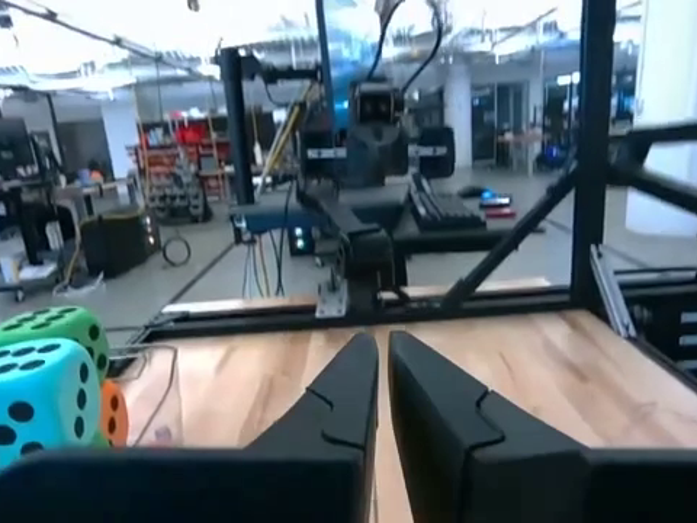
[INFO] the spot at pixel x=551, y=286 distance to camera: 0.8 meters
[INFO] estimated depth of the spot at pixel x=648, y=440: 0.5 meters
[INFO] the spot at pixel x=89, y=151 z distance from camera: 5.2 meters
